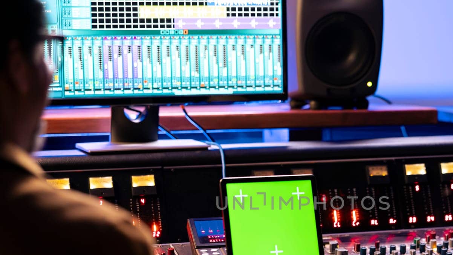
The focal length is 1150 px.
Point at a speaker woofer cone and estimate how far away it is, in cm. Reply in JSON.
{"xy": [340, 49], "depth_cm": 243.6}
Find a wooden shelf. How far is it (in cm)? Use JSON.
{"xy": [245, 118], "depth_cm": 230.2}
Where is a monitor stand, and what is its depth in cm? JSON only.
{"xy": [137, 134], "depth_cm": 225.5}
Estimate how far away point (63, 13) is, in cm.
218.6
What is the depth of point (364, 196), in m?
2.292
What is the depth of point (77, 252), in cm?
130.9
